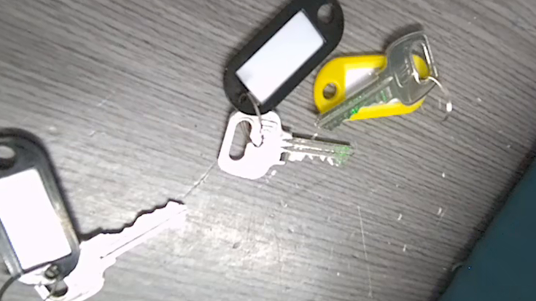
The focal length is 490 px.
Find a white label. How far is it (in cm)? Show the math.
Pixel: (290, 47)
Edges: (247, 88), (313, 25)
Size in the image = √((313 - 247)² + (88 - 25)²) = 91 px
True size ≈ 3.0 cm
Depth = focal length · true size / size in the image = 490 · 3.0 / 91 = 16.2 cm
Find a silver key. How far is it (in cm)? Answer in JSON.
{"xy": [101, 251], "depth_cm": 16.5}
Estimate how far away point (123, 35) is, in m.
0.147
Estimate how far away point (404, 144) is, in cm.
20.0
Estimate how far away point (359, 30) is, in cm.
17.6
